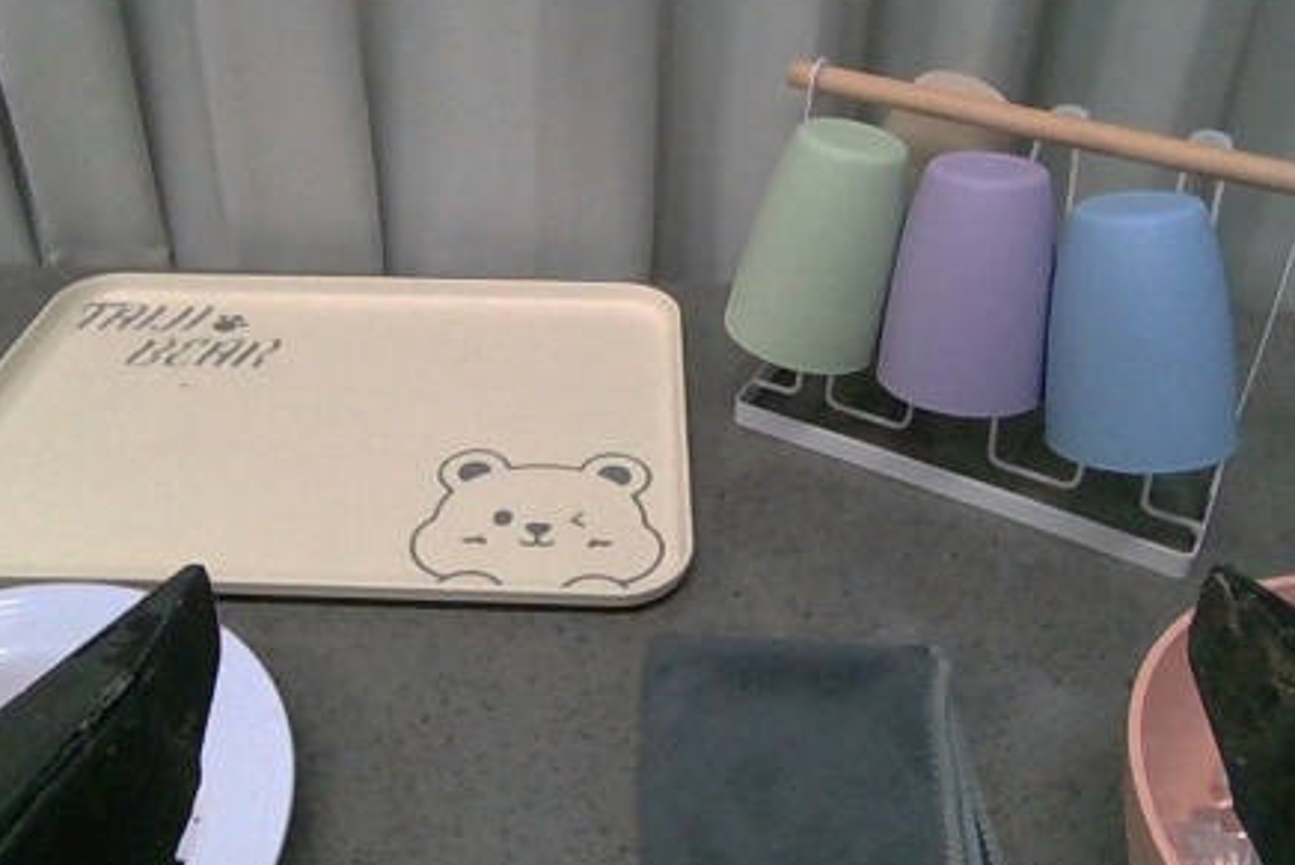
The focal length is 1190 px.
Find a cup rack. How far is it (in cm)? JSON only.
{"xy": [990, 477], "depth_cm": 59.1}
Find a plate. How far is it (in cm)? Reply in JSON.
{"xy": [245, 777], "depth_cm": 40.5}
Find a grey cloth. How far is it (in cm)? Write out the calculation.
Position in the image: (803, 783)
Edges: (638, 793), (985, 808)
Size in pixels = √((985 - 638)² + (808 - 793)²) = 347 px
Actual size ≈ 12.4 cm
Depth = focal length · actual size / size in pixels = 1190 · 12.4 / 347 = 42.5 cm
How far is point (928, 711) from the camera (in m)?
0.453
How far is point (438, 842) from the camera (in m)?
0.415
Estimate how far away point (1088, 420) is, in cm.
51.1
